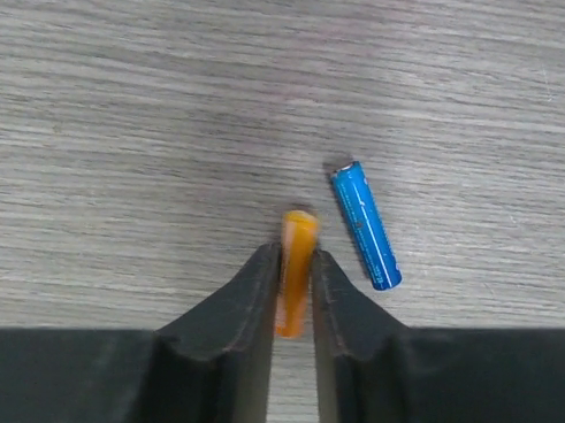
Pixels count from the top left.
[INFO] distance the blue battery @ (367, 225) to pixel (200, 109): 64mm
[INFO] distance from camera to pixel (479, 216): 151mm
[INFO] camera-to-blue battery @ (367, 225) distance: 141mm
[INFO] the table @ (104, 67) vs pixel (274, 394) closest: The table @ (104, 67)
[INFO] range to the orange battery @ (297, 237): 143mm
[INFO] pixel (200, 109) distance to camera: 141mm
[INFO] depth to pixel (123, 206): 146mm
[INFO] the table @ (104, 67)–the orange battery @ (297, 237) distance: 79mm
